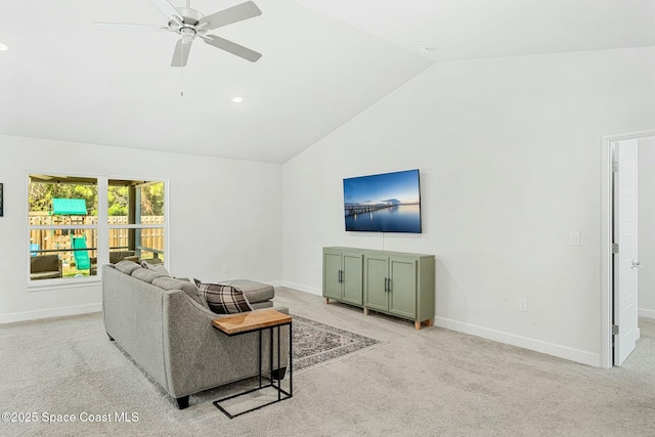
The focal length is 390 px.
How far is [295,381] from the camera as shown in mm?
3146

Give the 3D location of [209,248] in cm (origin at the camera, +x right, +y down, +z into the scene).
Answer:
(-196, 49, 654)

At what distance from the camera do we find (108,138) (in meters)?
5.32

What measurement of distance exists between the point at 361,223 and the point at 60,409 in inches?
158

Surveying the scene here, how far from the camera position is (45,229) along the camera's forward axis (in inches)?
205

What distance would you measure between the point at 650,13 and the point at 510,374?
281 centimetres

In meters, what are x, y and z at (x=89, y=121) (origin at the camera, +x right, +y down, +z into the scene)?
(-2.88, -1.18, 4.78)

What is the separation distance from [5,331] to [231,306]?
133 inches

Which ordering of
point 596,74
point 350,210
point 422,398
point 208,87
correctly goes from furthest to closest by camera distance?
point 350,210 → point 208,87 → point 596,74 → point 422,398

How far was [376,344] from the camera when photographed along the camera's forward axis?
4.07 m

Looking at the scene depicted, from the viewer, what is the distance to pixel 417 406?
2734 millimetres

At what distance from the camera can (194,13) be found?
2.33 metres

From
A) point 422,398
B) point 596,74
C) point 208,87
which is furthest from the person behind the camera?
point 208,87

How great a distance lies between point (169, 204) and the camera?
612 cm

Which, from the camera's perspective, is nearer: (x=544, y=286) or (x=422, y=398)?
(x=422, y=398)

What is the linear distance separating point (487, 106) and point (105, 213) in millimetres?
5205

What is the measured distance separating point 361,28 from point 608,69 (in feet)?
7.15

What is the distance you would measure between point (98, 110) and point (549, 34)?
4642 millimetres

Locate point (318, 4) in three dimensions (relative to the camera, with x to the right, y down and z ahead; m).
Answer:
(-0.07, -1.77, 3.26)

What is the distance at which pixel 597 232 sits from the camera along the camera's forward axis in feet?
11.5

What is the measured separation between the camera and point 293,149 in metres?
6.80

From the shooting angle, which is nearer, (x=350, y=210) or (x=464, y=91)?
(x=464, y=91)
